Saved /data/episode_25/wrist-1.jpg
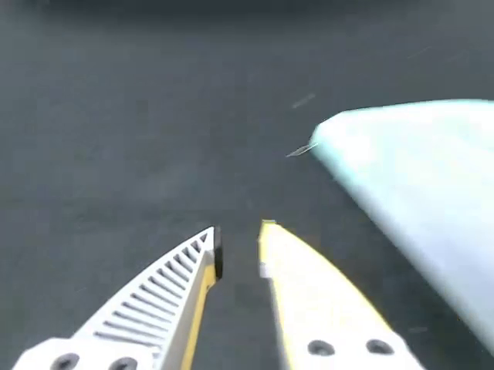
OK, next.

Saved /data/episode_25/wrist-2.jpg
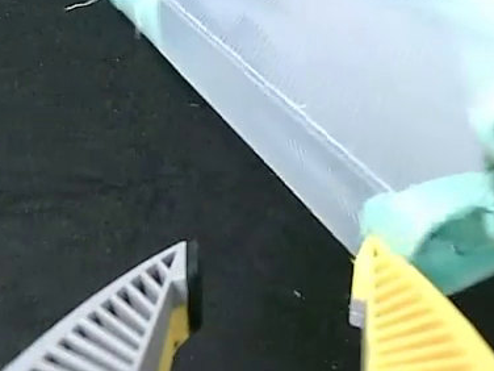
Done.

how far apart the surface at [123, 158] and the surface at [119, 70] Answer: 4.6 centimetres
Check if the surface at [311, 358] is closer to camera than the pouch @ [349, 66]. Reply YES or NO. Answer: YES
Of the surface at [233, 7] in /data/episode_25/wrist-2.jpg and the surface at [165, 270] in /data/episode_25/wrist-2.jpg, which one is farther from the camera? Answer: the surface at [233, 7] in /data/episode_25/wrist-2.jpg
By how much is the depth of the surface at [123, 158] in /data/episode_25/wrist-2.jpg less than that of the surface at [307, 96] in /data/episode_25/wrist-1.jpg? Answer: 7.1 centimetres
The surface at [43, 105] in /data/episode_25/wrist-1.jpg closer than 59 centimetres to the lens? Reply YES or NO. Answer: YES
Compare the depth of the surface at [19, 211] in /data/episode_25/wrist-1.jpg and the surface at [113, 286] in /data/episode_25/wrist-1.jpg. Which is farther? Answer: the surface at [19, 211] in /data/episode_25/wrist-1.jpg
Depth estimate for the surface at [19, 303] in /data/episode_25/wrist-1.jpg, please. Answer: 21.4 centimetres
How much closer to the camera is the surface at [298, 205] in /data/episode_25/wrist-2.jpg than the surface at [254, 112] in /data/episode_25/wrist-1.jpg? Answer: 6.6 centimetres
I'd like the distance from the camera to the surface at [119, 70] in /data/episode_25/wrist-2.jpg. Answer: 26.1 centimetres
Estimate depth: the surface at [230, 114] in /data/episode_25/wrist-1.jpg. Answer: 30.3 centimetres
